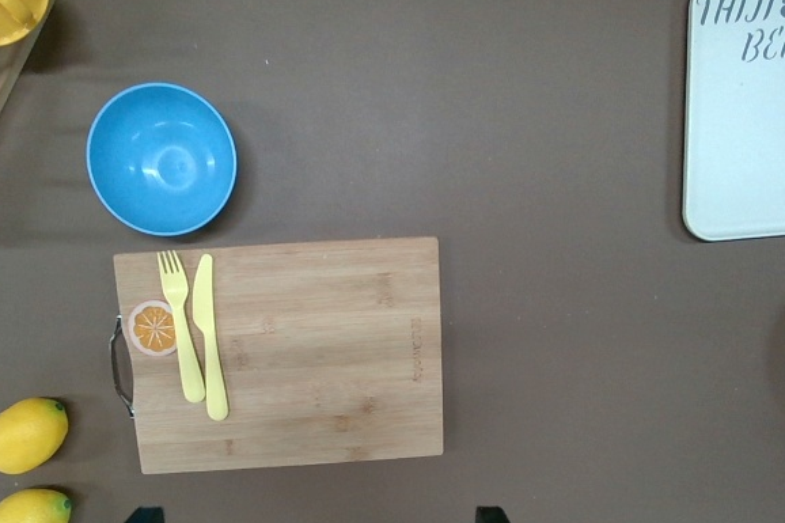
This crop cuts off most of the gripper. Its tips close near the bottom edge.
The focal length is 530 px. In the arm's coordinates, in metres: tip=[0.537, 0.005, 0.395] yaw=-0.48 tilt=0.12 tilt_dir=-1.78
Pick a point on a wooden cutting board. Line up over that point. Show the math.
Wooden cutting board: at (330, 323)
Spot straight below the gripper: (332, 306)
Error right in the picture ≈ -0.003 m
Error up in the picture ≈ -0.017 m
Picture right, in the arm's axes = (cos(yaw), sin(yaw)) = (cos(-0.48), sin(-0.48)) = (0.887, -0.462)
Picture up, in the arm's axes = (-sin(yaw), cos(yaw)) = (0.462, 0.887)
Move = error right × picture right + error up × picture up = -0.003 × (0.887, -0.462) + (-0.017) × (0.462, 0.887) = (-0.011, -0.014) m
New position = tip + move = (0.537, 0.005) + (-0.011, -0.014) = (0.526, -0.009) m
Length of the move = √((-0.011)² + (-0.014)²) = 0.018 m
Lined up already (within 0.02 m)? 0.018 < 0.02, so yes
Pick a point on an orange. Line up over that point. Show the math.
Orange: at (150, 326)
Spot straight below the gripper: (332, 306)
Error right in the picture ≈ -0.186 m
Error up in the picture ≈ -0.015 m
Picture right, in the arm's axes = (cos(yaw), sin(yaw)) = (cos(-0.48), sin(-0.48)) = (0.887, -0.462)
Picture up, in the arm's axes = (-sin(yaw), cos(yaw)) = (0.462, 0.887)
Move = error right × picture right + error up × picture up = -0.186 × (0.887, -0.462) + (-0.015) × (0.462, 0.887) = (-0.172, 0.073) m
New position = tip + move = (0.537, 0.005) + (-0.172, 0.073) = (0.365, 0.078) m
Length of the move = √((-0.172)² + 0.073²) = 0.187 m
Lined up already (within 0.02 m)? 0.187 ≥ 0.02, so no
